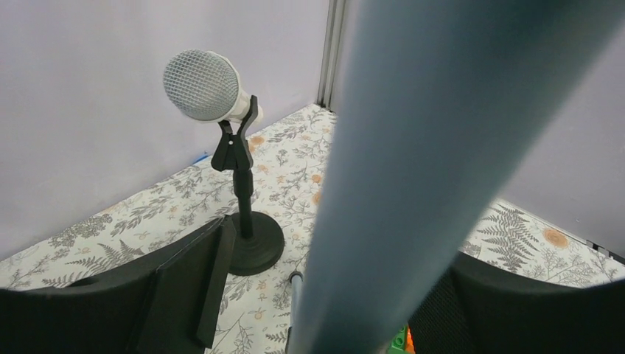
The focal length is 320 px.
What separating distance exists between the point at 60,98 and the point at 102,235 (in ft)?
0.652

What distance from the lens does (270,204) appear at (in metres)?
0.542

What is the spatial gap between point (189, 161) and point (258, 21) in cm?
28.4

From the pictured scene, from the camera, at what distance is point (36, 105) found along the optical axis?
14.56 inches

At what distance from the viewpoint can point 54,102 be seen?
38.1 centimetres

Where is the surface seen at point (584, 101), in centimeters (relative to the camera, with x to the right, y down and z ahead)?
(44.3, -13.0, 51.4)

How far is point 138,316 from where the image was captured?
7.0 cm

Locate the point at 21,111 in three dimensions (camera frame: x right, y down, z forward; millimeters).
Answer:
(-337, -79, 362)

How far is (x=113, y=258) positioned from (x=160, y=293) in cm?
44.1

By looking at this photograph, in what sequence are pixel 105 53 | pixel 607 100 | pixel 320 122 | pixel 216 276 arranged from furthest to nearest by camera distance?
pixel 320 122 → pixel 607 100 → pixel 105 53 → pixel 216 276

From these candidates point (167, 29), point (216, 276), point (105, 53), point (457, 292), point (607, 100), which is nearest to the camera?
point (457, 292)

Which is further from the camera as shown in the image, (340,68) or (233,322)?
(340,68)

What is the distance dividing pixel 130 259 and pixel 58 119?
0.668 feet

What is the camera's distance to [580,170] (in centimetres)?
56.3

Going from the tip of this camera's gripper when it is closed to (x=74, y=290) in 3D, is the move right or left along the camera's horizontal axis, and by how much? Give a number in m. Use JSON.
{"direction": "left", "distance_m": 0.042}

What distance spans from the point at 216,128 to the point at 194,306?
1.810ft

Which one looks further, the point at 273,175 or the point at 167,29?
the point at 273,175

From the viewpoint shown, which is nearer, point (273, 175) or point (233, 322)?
point (233, 322)

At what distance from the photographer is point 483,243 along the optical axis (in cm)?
52.5

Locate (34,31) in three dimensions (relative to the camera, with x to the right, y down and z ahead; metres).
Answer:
(-0.299, -0.159, 0.336)

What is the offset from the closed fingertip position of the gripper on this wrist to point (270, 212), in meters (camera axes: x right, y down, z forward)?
(-0.071, 0.034, 0.382)

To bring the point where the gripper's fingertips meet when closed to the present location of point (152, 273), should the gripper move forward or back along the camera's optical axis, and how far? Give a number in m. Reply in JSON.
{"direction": "back", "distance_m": 0.069}

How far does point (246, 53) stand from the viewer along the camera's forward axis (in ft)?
1.903

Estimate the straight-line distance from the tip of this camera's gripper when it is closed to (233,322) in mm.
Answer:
306

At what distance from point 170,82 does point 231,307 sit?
12.02 inches

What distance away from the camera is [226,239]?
5.38 inches

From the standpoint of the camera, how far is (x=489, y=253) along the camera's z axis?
0.512 m
